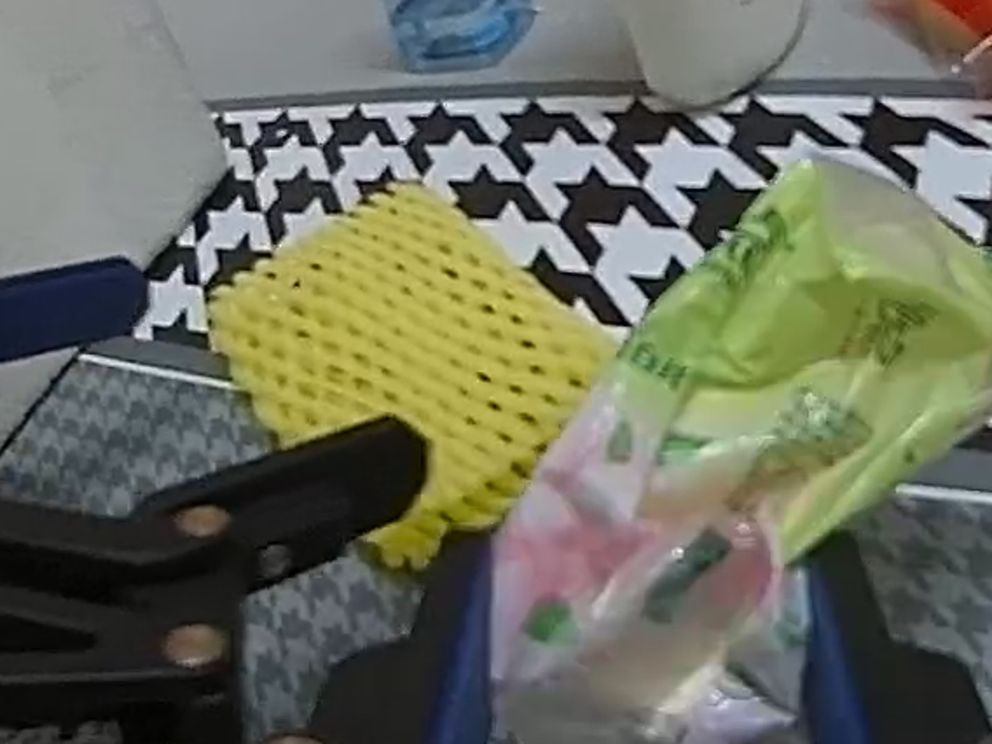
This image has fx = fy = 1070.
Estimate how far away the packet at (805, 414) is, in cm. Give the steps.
Actual size ≈ 7.6 cm
Edges: (525, 739), (961, 236)
Size in the image = √((961 − 525)² + (739 − 236)²) = 666 px
Depth = focal length × actual size / size in the image = 1070 × 7.6 / 666 = 12.2 cm
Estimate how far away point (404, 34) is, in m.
0.36
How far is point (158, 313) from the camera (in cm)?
29.6
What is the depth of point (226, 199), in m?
0.34
